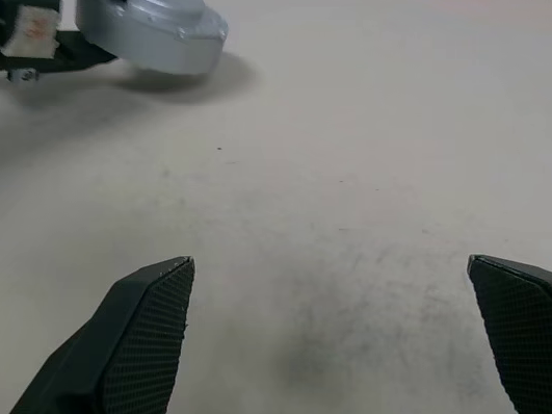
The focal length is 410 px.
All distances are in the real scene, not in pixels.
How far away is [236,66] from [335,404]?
251 millimetres

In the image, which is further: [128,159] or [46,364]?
[128,159]

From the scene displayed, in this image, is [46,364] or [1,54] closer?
[46,364]

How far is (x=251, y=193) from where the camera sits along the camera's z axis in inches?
8.16

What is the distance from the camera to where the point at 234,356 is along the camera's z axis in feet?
0.460

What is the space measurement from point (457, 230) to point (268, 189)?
0.095 m

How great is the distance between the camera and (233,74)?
300 millimetres

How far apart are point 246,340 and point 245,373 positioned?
1.3cm

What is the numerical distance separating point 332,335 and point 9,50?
0.652 feet

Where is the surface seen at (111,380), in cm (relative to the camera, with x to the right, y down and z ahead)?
(-2.4, 2.6, 6.0)

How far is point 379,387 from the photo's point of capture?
13.7cm

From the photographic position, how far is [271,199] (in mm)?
205

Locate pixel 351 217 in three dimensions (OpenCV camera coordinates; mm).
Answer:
(37, 5, 199)

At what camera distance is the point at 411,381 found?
14.0 cm

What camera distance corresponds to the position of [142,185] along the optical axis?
20.7 centimetres

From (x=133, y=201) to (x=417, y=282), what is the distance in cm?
13.6

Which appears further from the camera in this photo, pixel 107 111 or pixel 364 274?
pixel 107 111

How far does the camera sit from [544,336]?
2.84 inches

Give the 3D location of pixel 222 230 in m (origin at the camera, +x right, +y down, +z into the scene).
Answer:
(-0.024, 0.011, 0.188)

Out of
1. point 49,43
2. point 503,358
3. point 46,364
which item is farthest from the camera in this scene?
point 49,43

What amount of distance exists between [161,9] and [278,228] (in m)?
0.134

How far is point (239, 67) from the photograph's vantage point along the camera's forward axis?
309 mm

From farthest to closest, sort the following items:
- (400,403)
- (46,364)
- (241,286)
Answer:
(241,286)
(400,403)
(46,364)
